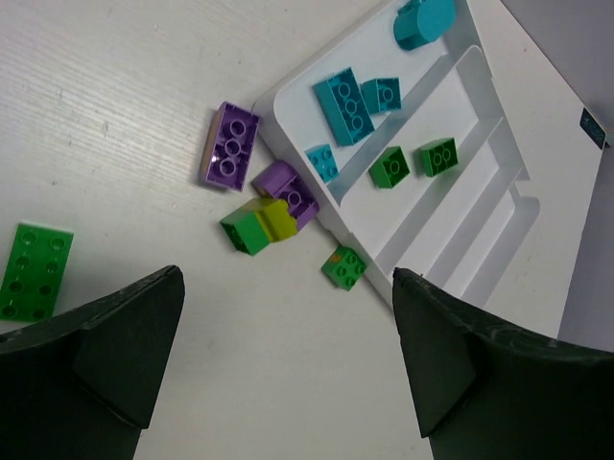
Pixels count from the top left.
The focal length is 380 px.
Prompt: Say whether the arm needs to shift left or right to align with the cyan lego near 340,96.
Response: I'm going with right.

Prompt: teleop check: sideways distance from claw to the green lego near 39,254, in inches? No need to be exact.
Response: Just about 7in to the left.

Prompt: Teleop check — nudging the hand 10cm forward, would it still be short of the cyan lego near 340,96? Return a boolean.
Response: true

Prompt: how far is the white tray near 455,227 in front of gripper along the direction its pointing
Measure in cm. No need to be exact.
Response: 23cm more.

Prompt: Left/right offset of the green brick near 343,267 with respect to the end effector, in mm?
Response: 47mm to the right, approximately.

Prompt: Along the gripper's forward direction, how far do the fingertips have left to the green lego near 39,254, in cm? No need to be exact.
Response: I'd say 6cm.

